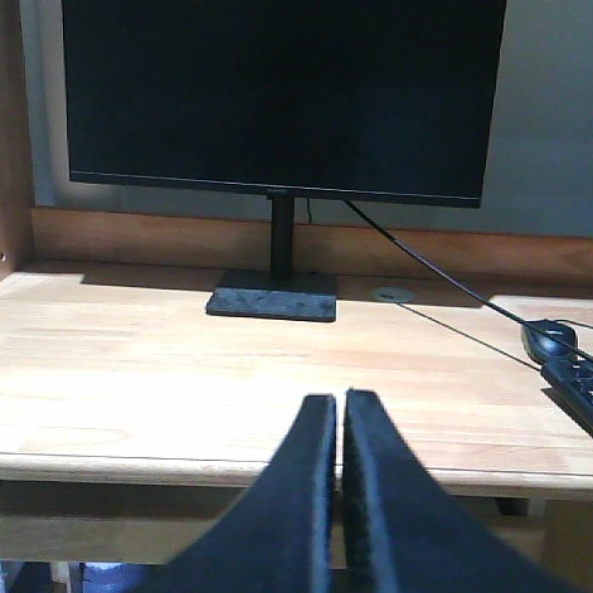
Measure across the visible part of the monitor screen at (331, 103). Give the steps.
Actual size: about 53.7 cm
Endpoints: (67, 103), (492, 103)
Apparent size = 492 - 67 = 425 px
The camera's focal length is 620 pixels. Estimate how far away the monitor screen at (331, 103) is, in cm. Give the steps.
Depth = focal length * actual size / apparent size = 620 * 53.7 / 425 = 78.3 cm
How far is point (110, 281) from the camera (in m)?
0.94
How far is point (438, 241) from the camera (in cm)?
100.2
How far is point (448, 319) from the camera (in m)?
0.85
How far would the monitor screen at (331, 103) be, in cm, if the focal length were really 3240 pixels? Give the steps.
Depth = focal length * actual size / apparent size = 3240 * 53.7 / 425 = 409.4 cm
